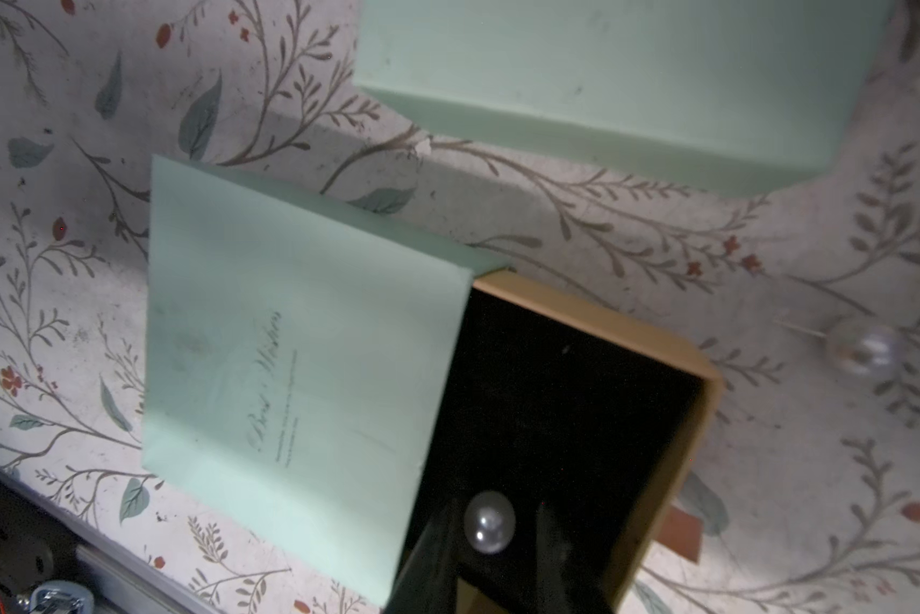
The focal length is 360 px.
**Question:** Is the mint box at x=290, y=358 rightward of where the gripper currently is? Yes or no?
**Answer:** No.

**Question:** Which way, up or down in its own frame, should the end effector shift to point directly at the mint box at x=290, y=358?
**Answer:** Up.

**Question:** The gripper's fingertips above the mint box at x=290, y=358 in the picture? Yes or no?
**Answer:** No.

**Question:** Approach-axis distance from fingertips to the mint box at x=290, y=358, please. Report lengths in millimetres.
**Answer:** 17 mm.

